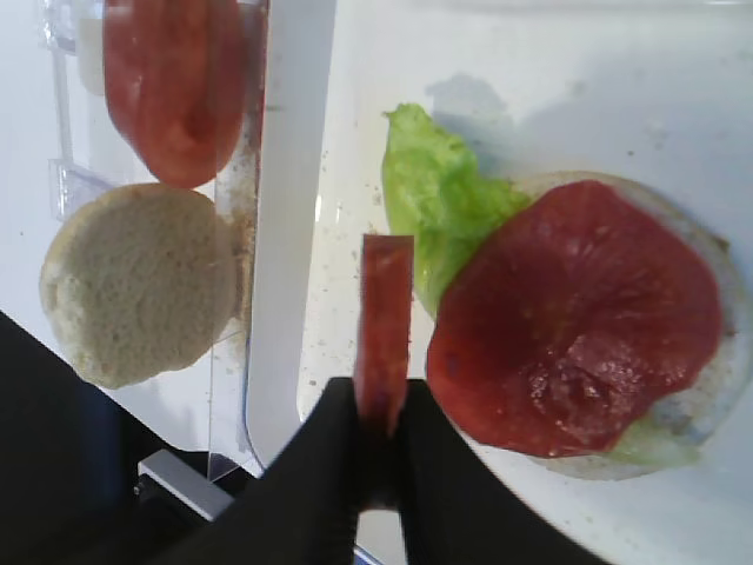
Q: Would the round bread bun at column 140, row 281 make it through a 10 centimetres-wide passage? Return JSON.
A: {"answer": true}
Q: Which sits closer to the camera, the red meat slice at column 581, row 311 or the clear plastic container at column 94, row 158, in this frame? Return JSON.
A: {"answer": "red meat slice"}
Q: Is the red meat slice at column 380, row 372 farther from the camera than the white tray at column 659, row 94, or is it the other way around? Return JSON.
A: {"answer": "white tray"}
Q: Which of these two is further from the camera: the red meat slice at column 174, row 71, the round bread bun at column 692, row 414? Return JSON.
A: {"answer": "red meat slice"}
